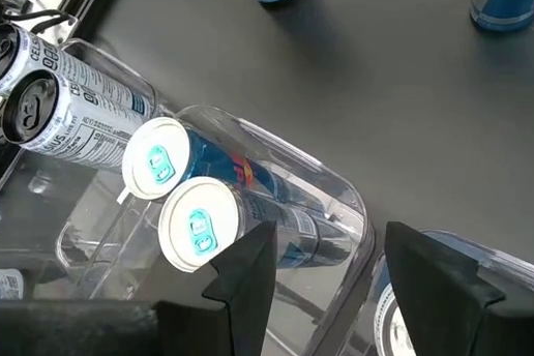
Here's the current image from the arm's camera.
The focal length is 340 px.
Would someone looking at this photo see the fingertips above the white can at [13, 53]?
No.

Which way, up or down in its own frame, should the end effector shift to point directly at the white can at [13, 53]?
Up.

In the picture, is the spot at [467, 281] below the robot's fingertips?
Yes.

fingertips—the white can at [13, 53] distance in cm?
29.7 cm.

